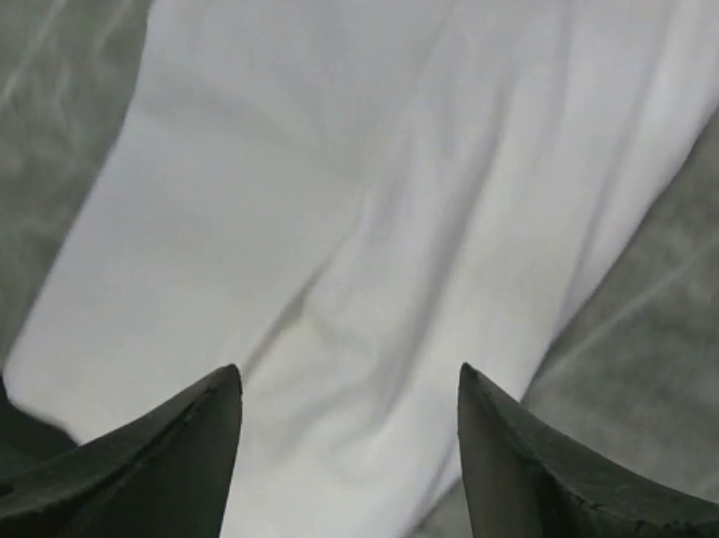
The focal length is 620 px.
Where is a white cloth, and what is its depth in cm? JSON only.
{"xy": [395, 145], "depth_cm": 26.3}
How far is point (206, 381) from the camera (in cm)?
13.2
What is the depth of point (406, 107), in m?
0.26
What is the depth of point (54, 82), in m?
0.31
